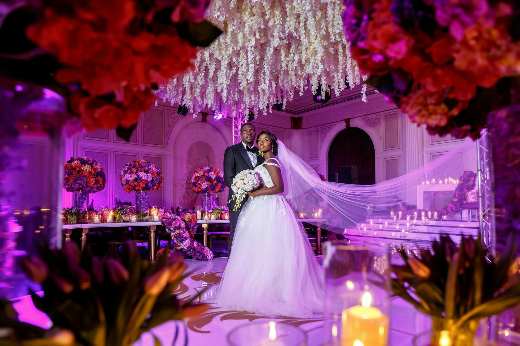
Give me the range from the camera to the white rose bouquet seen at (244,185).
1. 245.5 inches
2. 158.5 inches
2
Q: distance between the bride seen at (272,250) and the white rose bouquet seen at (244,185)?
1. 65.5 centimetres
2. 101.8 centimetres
1
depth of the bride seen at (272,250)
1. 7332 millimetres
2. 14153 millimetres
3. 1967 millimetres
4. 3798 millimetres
4
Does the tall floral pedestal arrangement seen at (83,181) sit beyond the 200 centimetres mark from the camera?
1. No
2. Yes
2
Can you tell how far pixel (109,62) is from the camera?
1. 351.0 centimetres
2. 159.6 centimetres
2
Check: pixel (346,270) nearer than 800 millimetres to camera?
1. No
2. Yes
1
